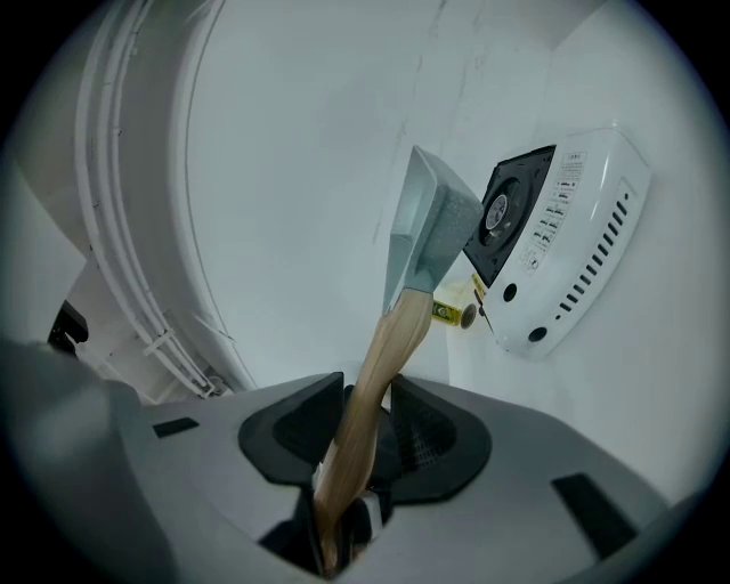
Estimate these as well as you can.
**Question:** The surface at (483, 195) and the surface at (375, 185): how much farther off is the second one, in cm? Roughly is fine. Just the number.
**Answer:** 8

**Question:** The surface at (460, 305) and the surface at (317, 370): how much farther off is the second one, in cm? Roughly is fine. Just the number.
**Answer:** 58

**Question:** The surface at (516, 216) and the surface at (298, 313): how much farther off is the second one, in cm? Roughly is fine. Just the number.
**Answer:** 61

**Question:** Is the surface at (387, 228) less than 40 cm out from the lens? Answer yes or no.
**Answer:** no

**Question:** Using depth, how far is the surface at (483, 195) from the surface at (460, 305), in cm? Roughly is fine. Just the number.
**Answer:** 30

